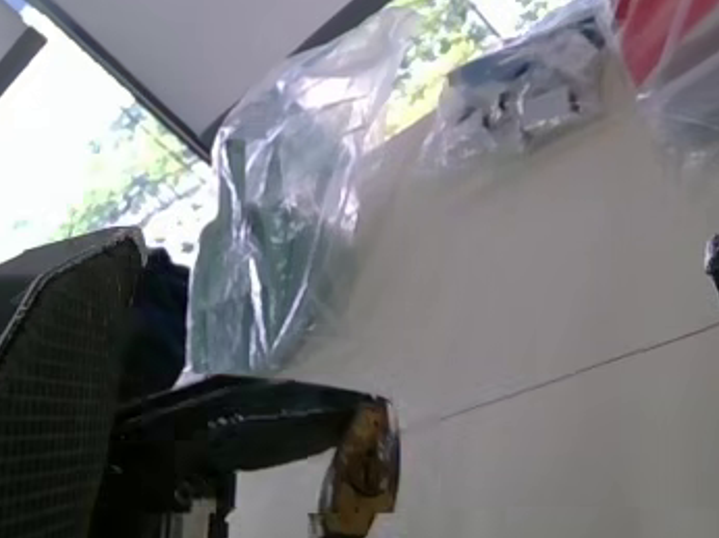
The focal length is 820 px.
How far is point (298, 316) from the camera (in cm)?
59.1
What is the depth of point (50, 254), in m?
0.083
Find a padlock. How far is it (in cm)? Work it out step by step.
Pixel: (358, 470)
Opposite edges: (332, 464), (398, 482)
Size in the image = √((398 - 332)² + (482 - 464)²) = 68 px
Actual size ≈ 1.4 cm
Depth = focal length · actual size / size in the image = 820 · 1.4 / 68 = 16.9 cm
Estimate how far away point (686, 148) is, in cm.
38.5
